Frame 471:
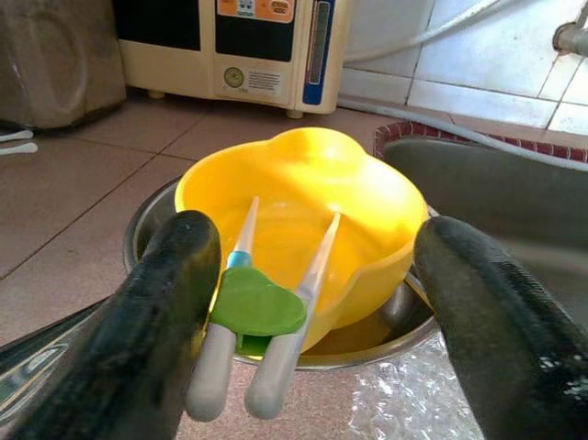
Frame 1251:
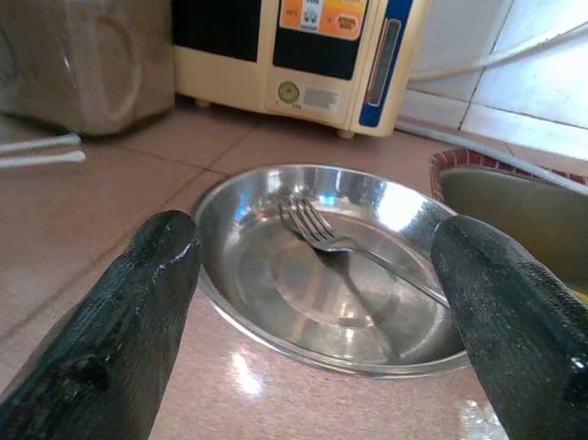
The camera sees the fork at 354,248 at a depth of 22.6 cm.
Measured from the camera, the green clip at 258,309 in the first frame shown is 9.0 cm away.
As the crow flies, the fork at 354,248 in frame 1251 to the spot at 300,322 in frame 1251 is 6.3 cm.
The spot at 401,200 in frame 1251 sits 23.9 cm from the camera.
